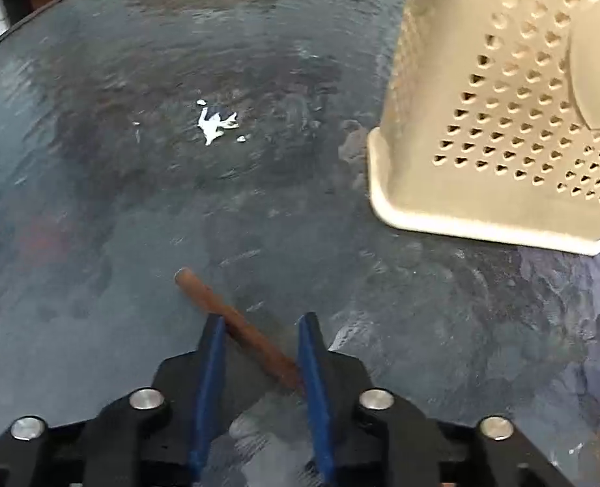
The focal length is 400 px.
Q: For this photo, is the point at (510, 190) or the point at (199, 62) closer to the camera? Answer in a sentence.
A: The point at (510, 190) is the nearer one.
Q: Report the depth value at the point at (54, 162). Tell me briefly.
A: 168 millimetres from the camera.
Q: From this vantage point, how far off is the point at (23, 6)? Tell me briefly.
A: Approximately 495 millimetres.
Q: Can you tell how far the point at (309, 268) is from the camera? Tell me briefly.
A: Estimated at 151 millimetres.
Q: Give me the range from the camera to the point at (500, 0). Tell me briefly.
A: Looks like 81 millimetres.
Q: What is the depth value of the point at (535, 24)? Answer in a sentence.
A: That's 83 millimetres.
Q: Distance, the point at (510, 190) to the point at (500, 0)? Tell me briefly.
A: ~80 millimetres
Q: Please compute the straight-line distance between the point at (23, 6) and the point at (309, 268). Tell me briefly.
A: About 744 millimetres, straight-line.
